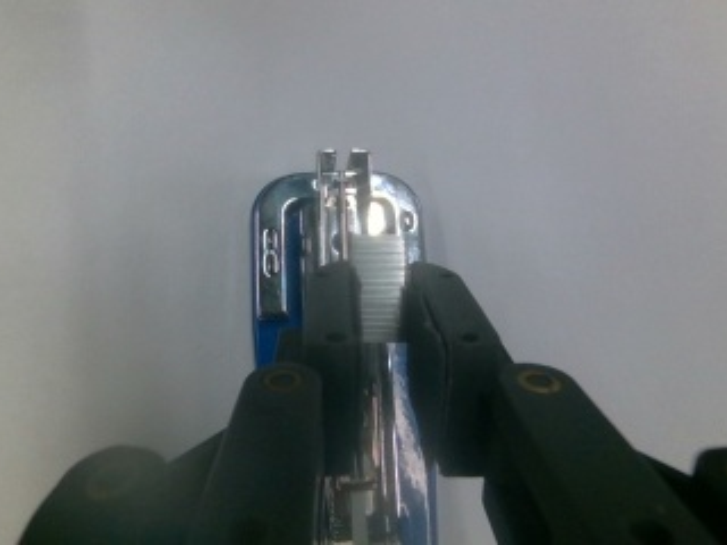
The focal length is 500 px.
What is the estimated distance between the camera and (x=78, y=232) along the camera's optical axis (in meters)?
0.162

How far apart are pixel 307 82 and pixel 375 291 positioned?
4.46 inches

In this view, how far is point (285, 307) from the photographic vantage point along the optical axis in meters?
0.148

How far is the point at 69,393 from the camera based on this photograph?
151mm

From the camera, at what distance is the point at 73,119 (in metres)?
0.171

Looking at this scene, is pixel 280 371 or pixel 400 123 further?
pixel 400 123

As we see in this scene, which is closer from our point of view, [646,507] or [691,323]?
[646,507]

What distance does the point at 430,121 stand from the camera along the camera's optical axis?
186 millimetres

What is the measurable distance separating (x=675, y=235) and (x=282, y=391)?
0.575ft

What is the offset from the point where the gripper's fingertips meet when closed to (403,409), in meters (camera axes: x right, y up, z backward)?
(0.007, -0.028, -0.010)

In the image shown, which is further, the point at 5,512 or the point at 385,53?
the point at 385,53

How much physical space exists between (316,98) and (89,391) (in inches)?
5.04

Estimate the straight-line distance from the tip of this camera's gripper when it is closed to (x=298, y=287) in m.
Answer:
0.042

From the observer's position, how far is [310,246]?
142 millimetres

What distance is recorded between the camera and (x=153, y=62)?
0.179m

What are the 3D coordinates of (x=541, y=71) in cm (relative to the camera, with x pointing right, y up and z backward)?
(6.9, 7.8, -19.6)

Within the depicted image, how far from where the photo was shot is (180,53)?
18.1 cm

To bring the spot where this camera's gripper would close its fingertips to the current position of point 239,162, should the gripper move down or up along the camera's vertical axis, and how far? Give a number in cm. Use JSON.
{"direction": "up", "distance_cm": 4.6}

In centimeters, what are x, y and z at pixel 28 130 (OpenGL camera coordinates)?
(-11.9, 5.1, -16.8)

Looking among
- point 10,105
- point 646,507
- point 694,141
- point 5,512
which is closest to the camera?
point 646,507

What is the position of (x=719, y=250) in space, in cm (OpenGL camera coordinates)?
(13.0, 0.8, -18.7)

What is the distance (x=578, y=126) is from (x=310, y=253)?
0.395 feet

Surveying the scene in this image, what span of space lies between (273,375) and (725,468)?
5.7cm

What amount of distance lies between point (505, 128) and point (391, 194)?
6.2 cm

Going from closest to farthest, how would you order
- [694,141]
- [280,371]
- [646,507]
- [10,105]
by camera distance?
1. [646,507]
2. [280,371]
3. [10,105]
4. [694,141]

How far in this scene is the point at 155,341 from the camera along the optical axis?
158 mm

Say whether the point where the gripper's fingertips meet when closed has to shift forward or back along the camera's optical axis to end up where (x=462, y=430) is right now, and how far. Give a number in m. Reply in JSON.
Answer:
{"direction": "back", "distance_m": 0.036}
